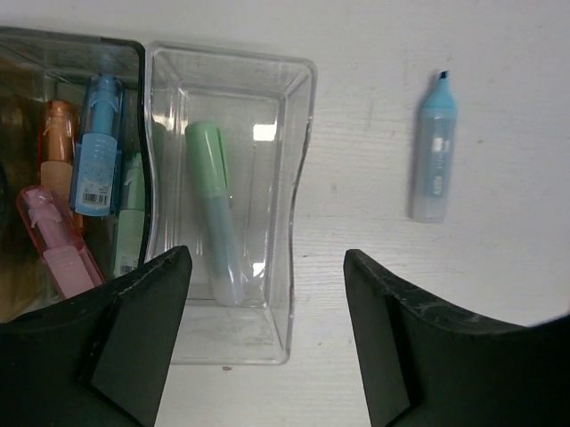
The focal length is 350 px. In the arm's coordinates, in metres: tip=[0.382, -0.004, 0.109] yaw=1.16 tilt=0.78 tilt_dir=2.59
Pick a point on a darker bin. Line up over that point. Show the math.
Darker bin: pixel (79, 37)
Spot straight below the gripper: (253, 226)
Offset right in the picture ≈ -0.081 m
Offset up in the picture ≈ 0.096 m
Picture right, in the arm's axes = (cos(yaw), sin(yaw)) = (cos(1.16), sin(1.16)) = (0.399, 0.917)
Picture up, in the arm's axes = (-sin(yaw), cos(yaw)) = (-0.917, 0.399)
Move = offset right × picture right + offset up × picture up = -0.081 × (0.399, 0.917) + 0.096 × (-0.917, 0.399) = (-0.120, -0.036) m
Target = tip + move = (0.382, -0.004) + (-0.120, -0.036) = (0.262, -0.040) m
Length of the move = √((-0.120)² + (-0.036)²) = 0.125 m
Lined up before the move (within 0.02 m)? 0.125 ≥ 0.02, so no
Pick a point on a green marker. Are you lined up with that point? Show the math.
Green marker: pixel (214, 213)
Spot straight below the gripper: (253, 226)
Offset right in the picture ≈ -0.025 m
Offset up in the picture ≈ 0.011 m
Picture right, in the arm's axes = (cos(yaw), sin(yaw)) = (cos(1.16), sin(1.16)) = (0.399, 0.917)
Picture up, in the arm's axes = (-sin(yaw), cos(yaw)) = (-0.917, 0.399)
Move = offset right × picture right + offset up × picture up = -0.025 × (0.399, 0.917) + 0.011 × (-0.917, 0.399) = (-0.020, -0.019) m
Target = tip + move = (0.382, -0.004) + (-0.020, -0.019) = (0.362, -0.023) m
Length of the move = √((-0.020)² + (-0.019)²) = 0.028 m
Lined up (within 0.02 m)? 0.028 ≥ 0.02, so no
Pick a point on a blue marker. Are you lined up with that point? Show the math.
Blue marker: pixel (435, 152)
Spot straight below the gripper: (253, 226)
Offset right in the picture ≈ 0.122 m
Offset up in the picture ≈ 0.050 m
Picture right, in the arm's axes = (cos(yaw), sin(yaw)) = (cos(1.16), sin(1.16)) = (0.399, 0.917)
Picture up, in the arm's axes = (-sin(yaw), cos(yaw)) = (-0.917, 0.399)
Move = offset right × picture right + offset up × picture up = 0.122 × (0.399, 0.917) + 0.050 × (-0.917, 0.399) = (0.003, 0.132) m
Target = tip + move = (0.382, -0.004) + (0.003, 0.132) = (0.385, 0.128) m
Length of the move = √(0.003² + 0.132²) = 0.132 m
Lined up (within 0.02 m)? 0.132 ≥ 0.02, so no
